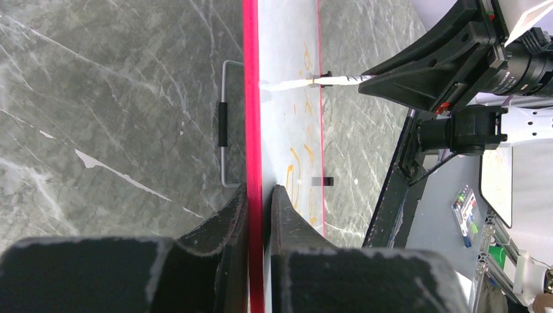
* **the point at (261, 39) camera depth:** 13.4 centimeters
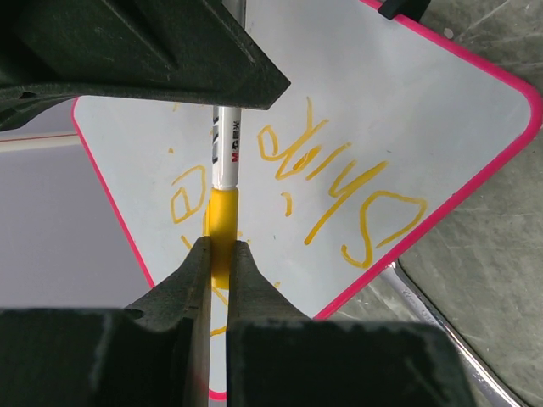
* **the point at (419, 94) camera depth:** 24.7 centimeters
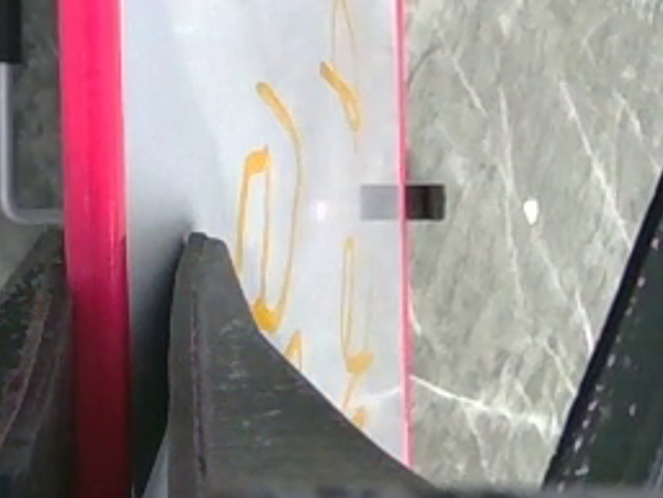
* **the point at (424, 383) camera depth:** 45.8 centimeters
